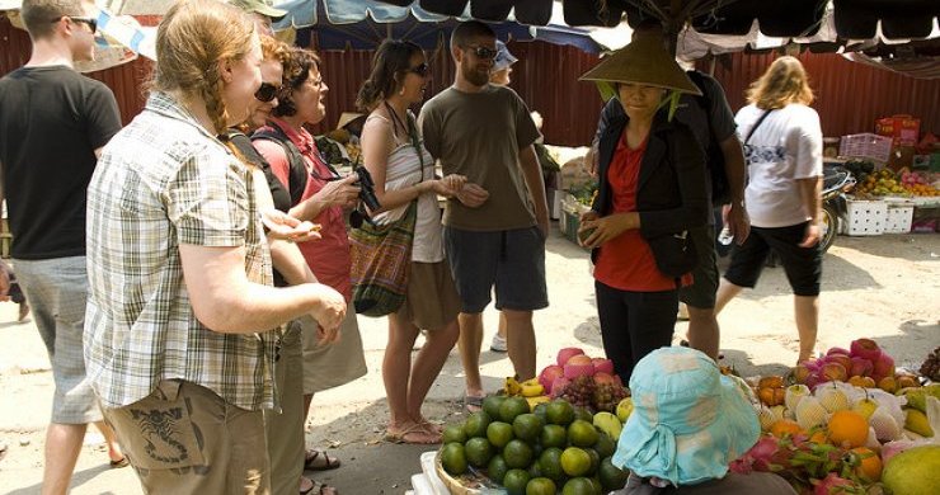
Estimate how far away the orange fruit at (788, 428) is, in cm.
264.9
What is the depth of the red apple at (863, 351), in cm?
345.1
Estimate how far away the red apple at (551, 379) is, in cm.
306.4
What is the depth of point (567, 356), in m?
3.221
